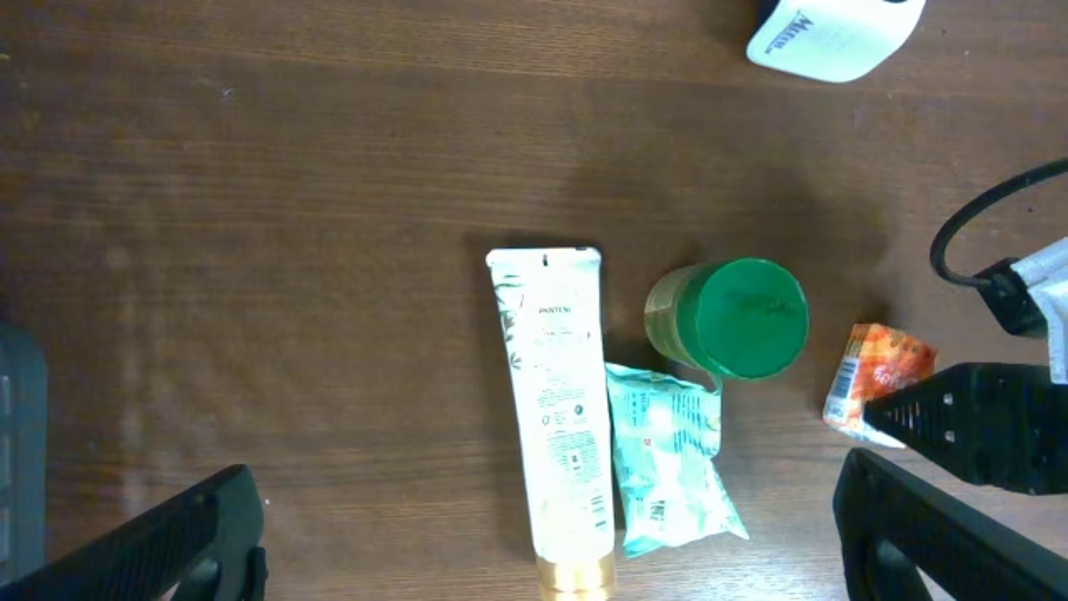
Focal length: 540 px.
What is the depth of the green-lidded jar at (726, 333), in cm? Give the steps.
Actual size ~ 6.0 cm
Edges: (726, 262), (726, 374)
Size in pixels = 374 - 262 = 112 px
Depth = focal length * actual size / size in pixels = 540 * 6.0 / 112 = 28.9 cm
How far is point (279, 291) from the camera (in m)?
0.339
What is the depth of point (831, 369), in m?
0.389
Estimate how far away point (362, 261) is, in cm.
34.7
